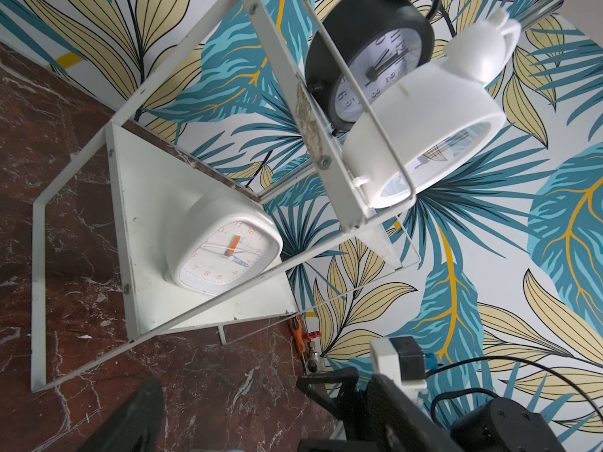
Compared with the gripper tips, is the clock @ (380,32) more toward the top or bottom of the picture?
Top
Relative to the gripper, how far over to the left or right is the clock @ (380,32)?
Right 7.6 cm
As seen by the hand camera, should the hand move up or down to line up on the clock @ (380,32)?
Up
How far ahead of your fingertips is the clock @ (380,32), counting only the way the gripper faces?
15.0 cm
